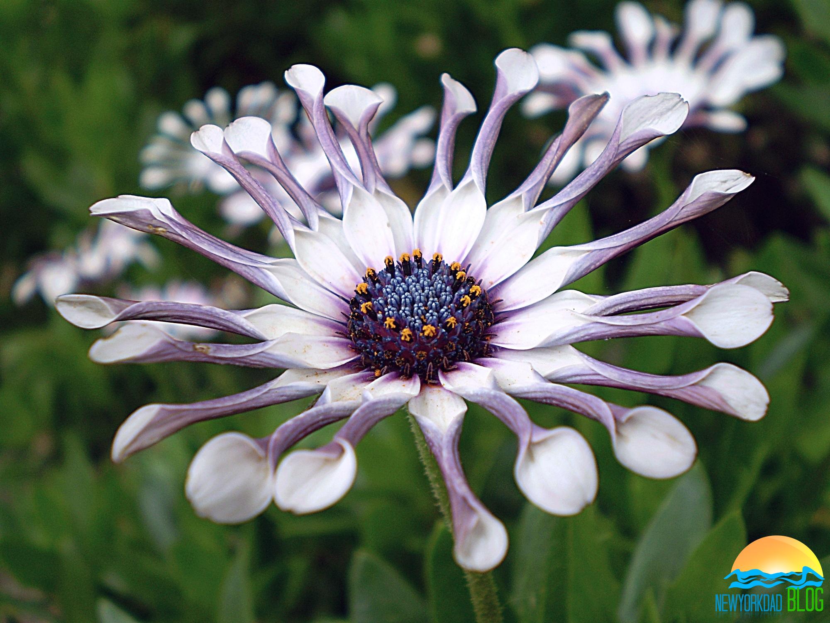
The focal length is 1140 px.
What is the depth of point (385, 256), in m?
0.108
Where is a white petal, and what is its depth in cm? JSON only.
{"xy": [288, 321], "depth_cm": 10.0}
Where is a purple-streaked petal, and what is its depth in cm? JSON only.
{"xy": [686, 318], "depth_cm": 8.6}
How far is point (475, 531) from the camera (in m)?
0.081
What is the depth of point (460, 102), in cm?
10.5
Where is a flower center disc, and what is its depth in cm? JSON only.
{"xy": [420, 317], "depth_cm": 10.5}
